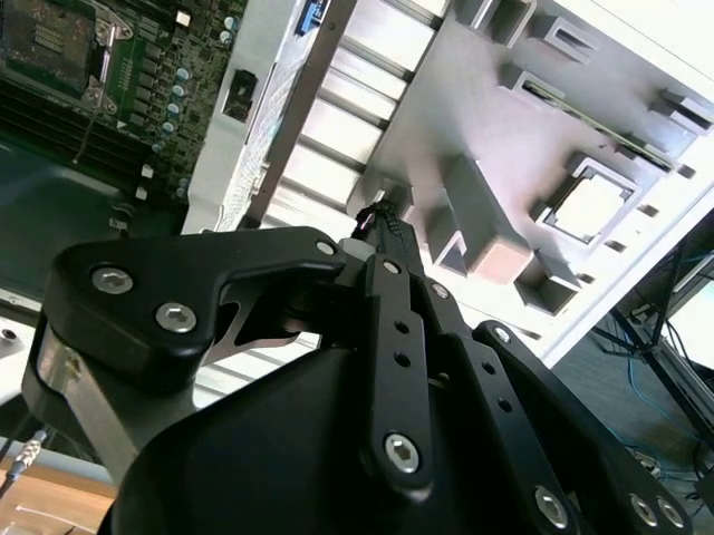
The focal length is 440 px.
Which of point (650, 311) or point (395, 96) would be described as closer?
point (395, 96)

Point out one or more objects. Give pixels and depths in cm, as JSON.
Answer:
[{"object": "cpu", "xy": [588, 205], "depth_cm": 35.4}]

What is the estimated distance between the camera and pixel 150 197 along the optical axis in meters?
0.352

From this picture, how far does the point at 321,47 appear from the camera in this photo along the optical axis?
0.992 feet

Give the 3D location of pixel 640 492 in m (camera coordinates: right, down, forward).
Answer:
(0.054, 0.043, 0.083)

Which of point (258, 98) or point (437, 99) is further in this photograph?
point (437, 99)

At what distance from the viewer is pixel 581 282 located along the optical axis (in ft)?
1.388

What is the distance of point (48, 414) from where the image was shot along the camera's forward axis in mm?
86

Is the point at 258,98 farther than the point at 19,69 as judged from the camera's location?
No

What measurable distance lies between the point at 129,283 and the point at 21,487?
3.394ft

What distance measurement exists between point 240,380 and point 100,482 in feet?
1.917

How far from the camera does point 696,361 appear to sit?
55.91 inches

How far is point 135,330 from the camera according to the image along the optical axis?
6.9 cm

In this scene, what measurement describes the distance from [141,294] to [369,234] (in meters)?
0.094

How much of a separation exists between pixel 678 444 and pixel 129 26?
2313 millimetres

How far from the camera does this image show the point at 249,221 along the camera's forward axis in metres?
0.369

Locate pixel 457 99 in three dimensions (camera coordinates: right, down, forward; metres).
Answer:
(0.077, -0.123, 0.330)

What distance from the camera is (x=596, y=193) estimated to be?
0.349 metres
